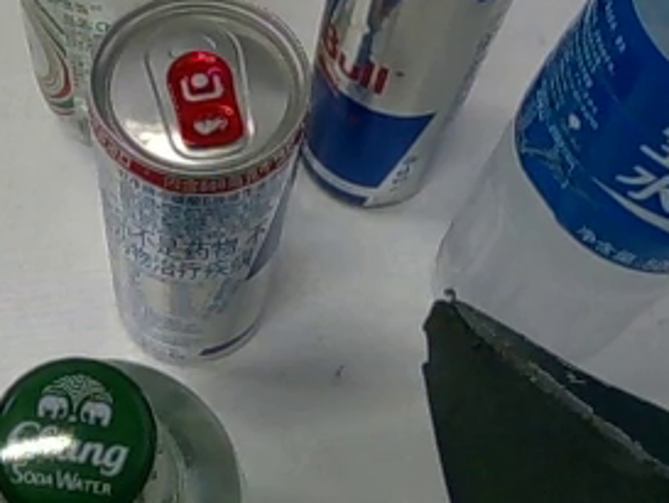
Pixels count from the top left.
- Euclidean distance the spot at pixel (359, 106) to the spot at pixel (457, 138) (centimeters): 8.6
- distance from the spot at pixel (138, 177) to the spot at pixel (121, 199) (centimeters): 1.9
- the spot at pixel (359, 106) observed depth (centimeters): 30.5
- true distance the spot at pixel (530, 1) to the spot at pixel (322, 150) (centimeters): 13.3
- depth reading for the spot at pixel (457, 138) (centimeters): 38.2
